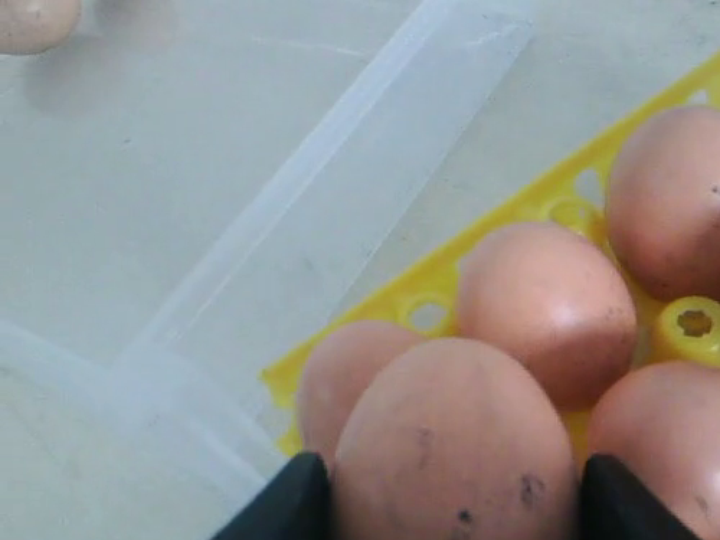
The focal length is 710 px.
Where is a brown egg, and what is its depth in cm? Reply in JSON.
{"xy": [693, 205], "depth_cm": 16.2}
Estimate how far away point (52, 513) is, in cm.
23.6
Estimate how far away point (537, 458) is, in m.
0.102
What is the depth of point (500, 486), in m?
0.098
